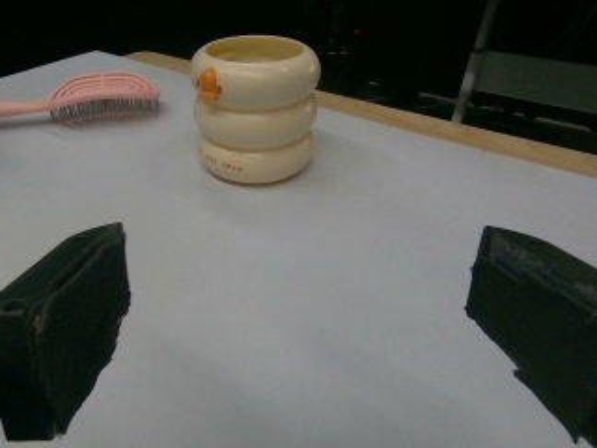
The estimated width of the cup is 9.6 centimetres.
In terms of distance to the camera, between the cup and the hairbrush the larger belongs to the hairbrush.
